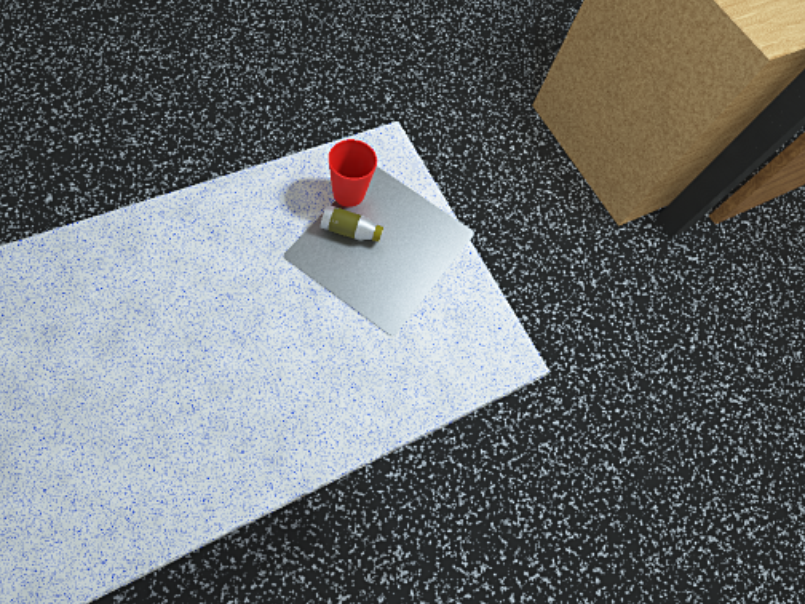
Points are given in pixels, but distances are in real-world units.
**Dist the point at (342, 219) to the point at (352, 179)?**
8 cm.

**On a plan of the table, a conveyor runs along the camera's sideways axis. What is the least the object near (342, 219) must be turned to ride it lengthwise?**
16 deg.

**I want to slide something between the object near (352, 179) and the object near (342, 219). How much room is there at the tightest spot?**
2 cm.

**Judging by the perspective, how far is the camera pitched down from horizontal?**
65 deg.

